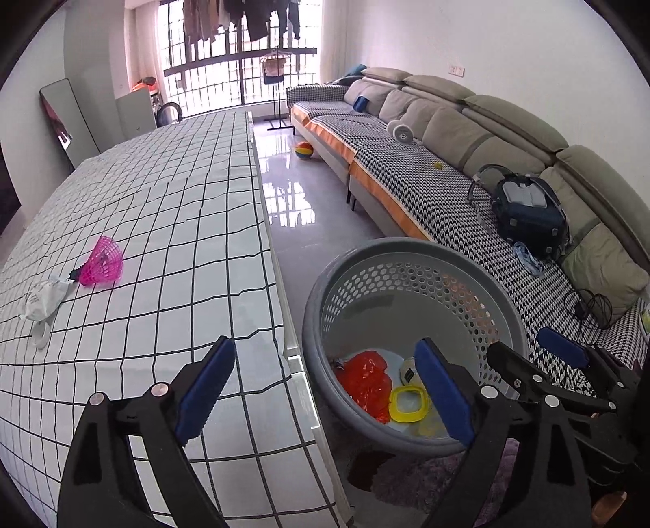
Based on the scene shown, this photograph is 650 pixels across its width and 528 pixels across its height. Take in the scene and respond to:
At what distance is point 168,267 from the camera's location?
0.238m

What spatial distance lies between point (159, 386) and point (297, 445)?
0.335ft

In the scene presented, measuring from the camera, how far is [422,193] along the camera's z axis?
896 mm

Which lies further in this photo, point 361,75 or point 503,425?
point 361,75

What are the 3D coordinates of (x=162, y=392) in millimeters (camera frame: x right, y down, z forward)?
(-55, 41, 63)

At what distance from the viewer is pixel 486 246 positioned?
2.348 feet

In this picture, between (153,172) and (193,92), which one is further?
(193,92)

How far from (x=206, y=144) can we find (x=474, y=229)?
0.878 meters

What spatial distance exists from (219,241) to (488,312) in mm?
357

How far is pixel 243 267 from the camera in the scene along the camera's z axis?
0.786 feet

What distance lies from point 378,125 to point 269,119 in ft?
7.394

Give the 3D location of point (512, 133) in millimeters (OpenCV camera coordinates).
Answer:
(1034, -763, 919)

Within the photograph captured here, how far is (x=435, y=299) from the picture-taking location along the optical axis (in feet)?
1.167

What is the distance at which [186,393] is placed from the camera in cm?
6.7

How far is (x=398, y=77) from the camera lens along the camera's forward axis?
66.02 inches

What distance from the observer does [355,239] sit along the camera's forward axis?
4.593ft

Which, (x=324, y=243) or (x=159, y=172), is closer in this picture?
(x=159, y=172)
